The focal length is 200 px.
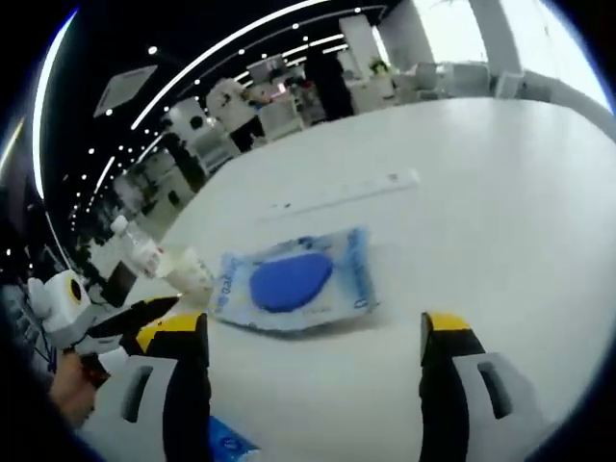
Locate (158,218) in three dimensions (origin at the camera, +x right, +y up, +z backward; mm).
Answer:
(-3602, 200, -3807)

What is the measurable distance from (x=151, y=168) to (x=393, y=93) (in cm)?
545.6

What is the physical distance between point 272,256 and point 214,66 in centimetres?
575.4

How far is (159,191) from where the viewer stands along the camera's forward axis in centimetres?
407.8

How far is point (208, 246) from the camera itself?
1.272 feet

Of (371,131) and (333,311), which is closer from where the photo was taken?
(333,311)

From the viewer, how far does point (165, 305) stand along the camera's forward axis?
18.8 centimetres

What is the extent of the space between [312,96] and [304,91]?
12.6 cm

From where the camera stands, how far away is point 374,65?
2.247m

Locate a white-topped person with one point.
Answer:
[236,96]

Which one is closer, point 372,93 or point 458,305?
point 458,305

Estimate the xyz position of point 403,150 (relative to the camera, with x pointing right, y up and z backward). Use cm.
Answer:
(19.5, 16.3, -37.9)

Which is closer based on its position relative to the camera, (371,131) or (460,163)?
(460,163)

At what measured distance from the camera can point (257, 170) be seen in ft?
2.066

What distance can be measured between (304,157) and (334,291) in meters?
0.449

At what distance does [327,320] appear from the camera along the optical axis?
0.164 meters

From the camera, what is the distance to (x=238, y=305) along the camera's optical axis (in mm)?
229

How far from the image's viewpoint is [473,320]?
12.2cm
